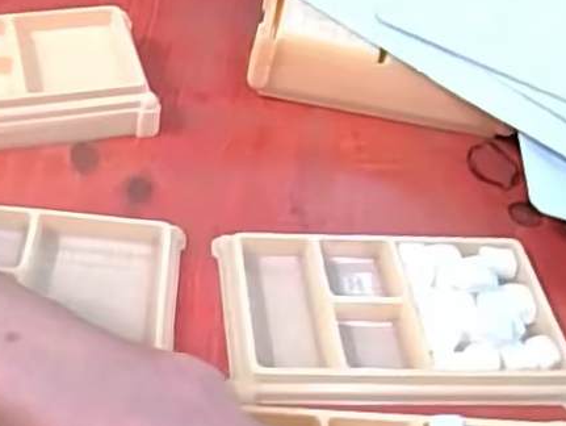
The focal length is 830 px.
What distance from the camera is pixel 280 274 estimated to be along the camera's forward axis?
364mm

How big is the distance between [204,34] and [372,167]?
0.128 m

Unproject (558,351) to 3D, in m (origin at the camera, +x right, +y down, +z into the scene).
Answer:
(0.105, 0.052, 0.348)

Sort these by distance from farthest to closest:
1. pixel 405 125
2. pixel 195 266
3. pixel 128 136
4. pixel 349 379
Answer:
1. pixel 405 125
2. pixel 128 136
3. pixel 195 266
4. pixel 349 379

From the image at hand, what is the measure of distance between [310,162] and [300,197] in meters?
0.025

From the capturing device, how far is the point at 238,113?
433 mm

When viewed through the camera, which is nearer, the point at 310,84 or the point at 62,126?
the point at 62,126

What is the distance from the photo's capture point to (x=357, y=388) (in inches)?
12.88

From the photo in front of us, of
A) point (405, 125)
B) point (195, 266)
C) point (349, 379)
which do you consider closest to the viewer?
point (349, 379)

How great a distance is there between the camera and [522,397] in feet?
1.114

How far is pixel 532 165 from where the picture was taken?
1.312ft

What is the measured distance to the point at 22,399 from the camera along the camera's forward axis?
22.0 cm

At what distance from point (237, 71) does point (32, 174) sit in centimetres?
13.1

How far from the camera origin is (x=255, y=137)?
0.423m

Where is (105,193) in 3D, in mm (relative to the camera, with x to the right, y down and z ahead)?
(-82, -8, 378)

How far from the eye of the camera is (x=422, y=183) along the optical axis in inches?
16.64

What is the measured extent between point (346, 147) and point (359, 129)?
18 mm

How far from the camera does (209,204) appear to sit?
386 mm

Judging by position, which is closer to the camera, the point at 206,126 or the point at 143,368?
the point at 143,368

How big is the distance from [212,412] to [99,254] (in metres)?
0.141

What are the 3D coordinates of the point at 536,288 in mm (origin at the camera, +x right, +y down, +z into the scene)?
(105, 30, 374)

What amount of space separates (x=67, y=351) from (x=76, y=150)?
0.179 metres
